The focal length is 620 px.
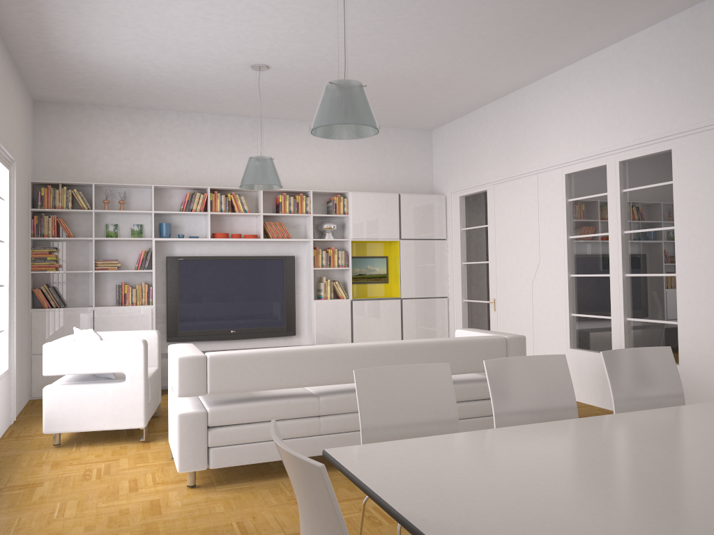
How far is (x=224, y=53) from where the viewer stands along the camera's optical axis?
5954 mm

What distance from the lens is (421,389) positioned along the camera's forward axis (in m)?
2.80

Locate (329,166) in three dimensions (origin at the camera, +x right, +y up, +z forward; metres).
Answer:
(-0.39, 1.25, 8.72)

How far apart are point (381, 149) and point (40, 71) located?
450 centimetres

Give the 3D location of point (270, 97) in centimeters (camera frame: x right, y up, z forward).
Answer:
(-104, 190, 744)

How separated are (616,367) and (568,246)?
351 cm

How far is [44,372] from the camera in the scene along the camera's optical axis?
193 inches

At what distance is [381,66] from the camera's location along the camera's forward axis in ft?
21.0

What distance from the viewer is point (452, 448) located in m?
2.18

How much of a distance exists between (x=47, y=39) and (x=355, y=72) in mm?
2946

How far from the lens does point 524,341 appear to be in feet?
15.7

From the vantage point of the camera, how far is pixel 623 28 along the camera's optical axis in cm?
552

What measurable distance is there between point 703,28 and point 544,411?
3770 millimetres

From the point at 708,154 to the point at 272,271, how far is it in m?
5.21

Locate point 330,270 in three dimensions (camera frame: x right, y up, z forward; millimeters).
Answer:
(-372, -223, 8575)

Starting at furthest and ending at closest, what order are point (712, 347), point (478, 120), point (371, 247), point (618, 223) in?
point (371, 247) > point (478, 120) > point (618, 223) > point (712, 347)

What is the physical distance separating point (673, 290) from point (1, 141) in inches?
235

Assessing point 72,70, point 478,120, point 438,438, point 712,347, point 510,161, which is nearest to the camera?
point 438,438

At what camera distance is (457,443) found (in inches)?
88.7

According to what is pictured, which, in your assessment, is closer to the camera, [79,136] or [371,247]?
[79,136]

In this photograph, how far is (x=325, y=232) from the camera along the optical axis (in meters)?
8.38

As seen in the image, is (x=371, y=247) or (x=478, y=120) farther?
(x=371, y=247)

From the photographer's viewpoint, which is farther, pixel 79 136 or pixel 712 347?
pixel 79 136
